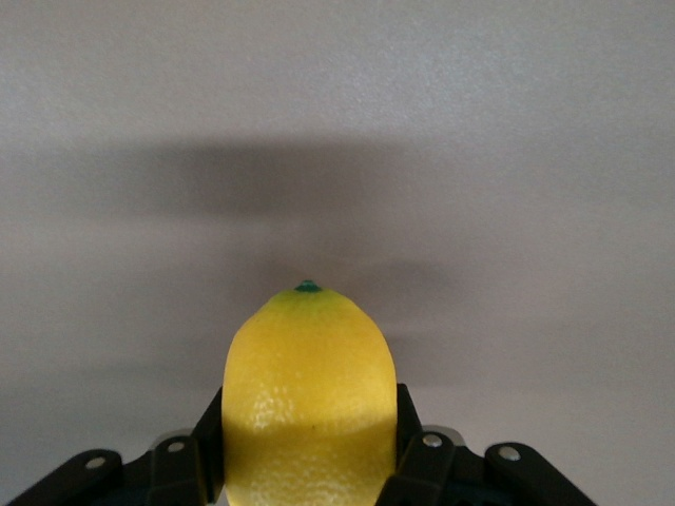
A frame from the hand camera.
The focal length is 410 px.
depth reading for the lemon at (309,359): 12.3 cm
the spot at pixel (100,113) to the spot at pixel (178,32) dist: 4.3 cm
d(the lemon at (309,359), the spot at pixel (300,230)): 6.1 cm
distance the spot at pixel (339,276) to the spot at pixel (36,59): 14.0 cm
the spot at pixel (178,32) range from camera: 14.6 cm
